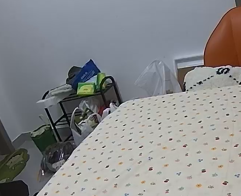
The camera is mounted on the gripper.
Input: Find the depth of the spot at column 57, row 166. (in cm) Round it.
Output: 204 cm
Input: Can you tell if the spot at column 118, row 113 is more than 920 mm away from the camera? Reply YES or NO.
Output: NO
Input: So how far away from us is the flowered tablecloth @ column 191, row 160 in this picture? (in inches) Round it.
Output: 16 in
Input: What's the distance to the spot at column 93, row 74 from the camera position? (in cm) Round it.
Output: 223 cm
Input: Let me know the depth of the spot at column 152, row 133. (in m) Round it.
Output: 0.54 m
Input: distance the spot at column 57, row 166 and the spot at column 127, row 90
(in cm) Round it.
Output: 81 cm
